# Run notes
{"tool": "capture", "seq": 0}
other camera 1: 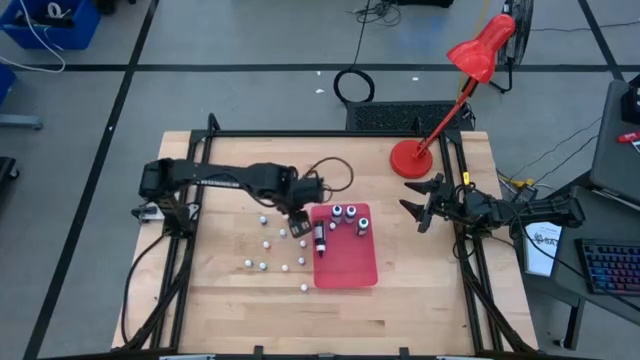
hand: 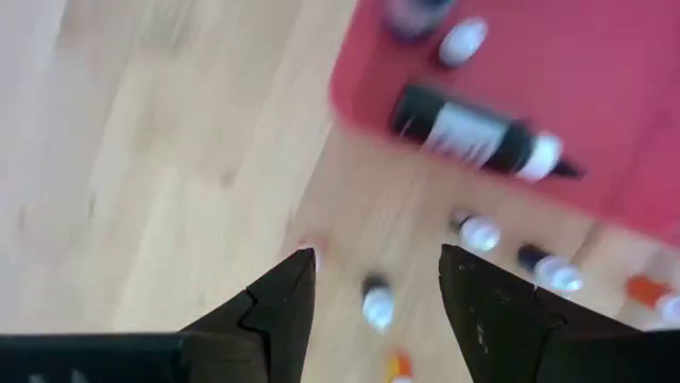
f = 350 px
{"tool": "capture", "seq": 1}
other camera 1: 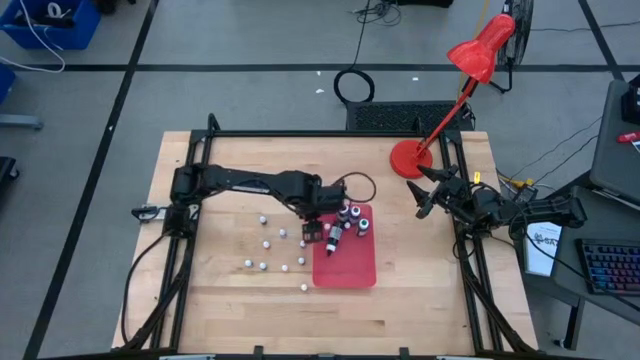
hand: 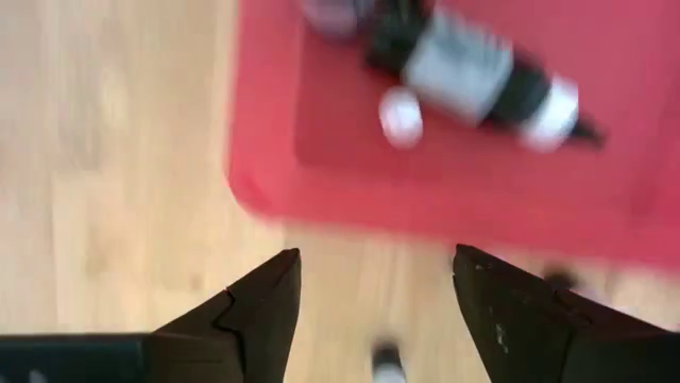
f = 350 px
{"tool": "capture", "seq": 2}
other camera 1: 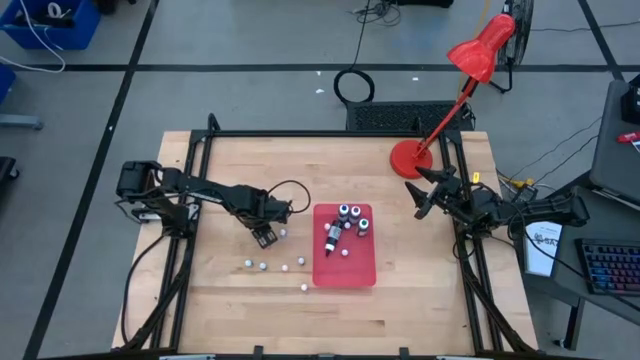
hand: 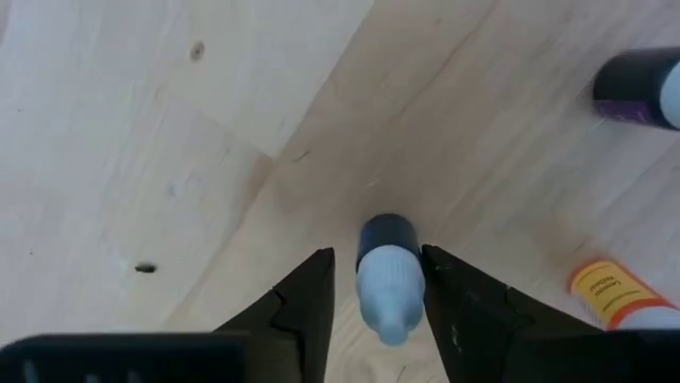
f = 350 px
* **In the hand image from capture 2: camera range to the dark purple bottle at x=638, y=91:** 0.08 metres
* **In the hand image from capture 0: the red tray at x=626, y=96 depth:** 0.22 metres
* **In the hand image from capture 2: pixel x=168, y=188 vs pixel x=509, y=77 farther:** Pixel x=168, y=188
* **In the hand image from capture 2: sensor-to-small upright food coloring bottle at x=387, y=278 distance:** 0.09 metres
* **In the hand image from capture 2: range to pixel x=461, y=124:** 0.10 metres
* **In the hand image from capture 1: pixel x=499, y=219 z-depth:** 0.19 metres
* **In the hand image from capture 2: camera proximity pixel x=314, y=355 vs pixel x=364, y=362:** Pixel x=314, y=355
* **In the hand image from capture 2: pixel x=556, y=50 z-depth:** 0.09 metres
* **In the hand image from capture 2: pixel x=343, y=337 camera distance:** 0.14 metres
